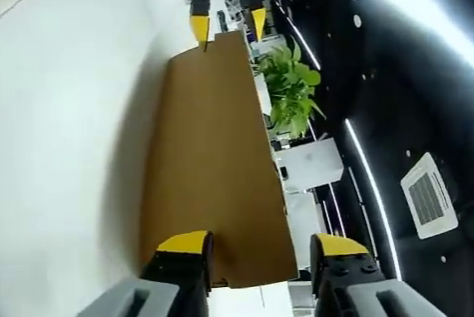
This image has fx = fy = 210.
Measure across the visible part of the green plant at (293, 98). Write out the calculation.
Real span ~ 38.2 cm
Edges: (281, 45), (302, 136)
Span in pixels = sqrt((302 - 281)**2 + (136 - 45)**2) = 93 px
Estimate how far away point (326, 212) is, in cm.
578.6
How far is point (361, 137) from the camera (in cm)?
386.1
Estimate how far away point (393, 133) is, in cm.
268.5
